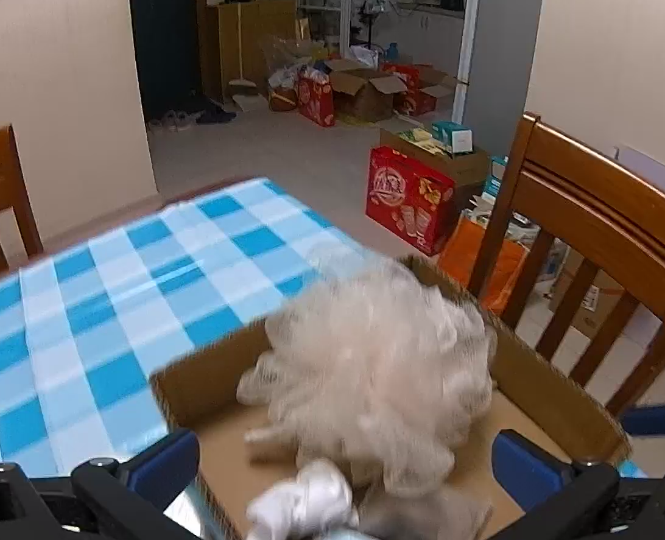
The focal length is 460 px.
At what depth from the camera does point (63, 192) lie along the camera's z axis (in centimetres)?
182.2

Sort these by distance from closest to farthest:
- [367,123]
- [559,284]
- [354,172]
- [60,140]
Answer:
[559,284] → [60,140] → [354,172] → [367,123]

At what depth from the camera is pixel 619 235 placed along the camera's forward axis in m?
0.545

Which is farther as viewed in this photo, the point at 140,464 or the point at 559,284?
the point at 559,284

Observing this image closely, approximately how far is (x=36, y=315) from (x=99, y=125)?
1.676 metres

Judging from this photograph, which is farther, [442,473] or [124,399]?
[124,399]

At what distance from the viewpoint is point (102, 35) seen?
5.202 ft

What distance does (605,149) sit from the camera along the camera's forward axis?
141.3 cm

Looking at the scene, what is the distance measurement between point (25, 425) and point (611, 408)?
2.442ft

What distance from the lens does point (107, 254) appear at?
1.793 feet

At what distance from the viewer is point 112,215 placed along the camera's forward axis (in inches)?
80.70

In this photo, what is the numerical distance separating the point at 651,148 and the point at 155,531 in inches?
67.92

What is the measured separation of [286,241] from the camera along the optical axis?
0.565 m

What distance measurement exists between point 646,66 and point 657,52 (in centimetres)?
7.2

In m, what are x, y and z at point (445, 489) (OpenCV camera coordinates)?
(0.078, 0.151, 0.281)

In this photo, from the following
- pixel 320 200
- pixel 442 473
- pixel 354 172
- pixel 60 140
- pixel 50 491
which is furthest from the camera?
pixel 354 172

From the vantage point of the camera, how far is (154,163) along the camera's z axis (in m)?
2.624

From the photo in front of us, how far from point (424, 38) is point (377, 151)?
9.800 ft

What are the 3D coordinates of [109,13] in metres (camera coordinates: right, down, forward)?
(-0.947, -1.132, 1.553)

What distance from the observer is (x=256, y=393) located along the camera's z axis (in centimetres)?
29.5

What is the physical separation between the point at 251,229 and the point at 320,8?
3791 millimetres

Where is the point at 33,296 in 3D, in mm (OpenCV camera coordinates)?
(-377, 22, 482)

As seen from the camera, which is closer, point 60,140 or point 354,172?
point 60,140
